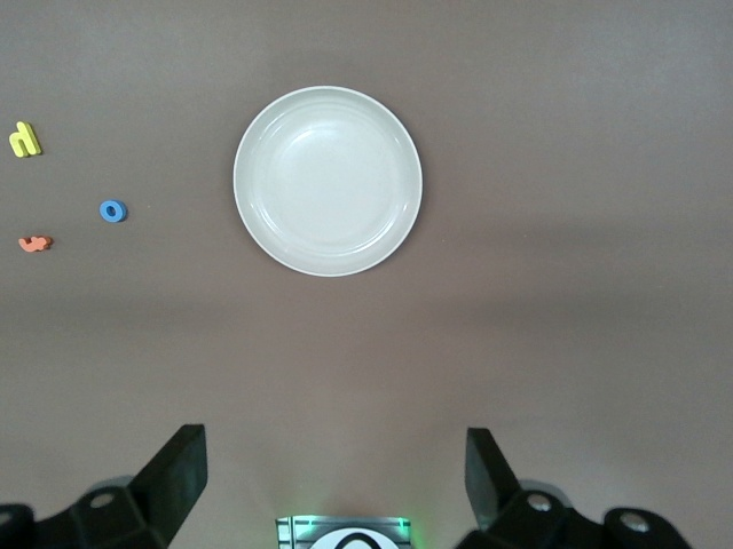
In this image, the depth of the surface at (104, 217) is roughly 0.497m.
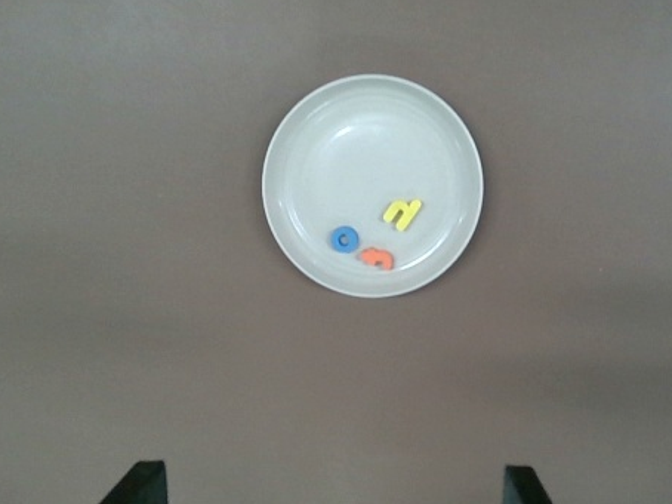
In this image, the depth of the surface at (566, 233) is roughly 0.521m.
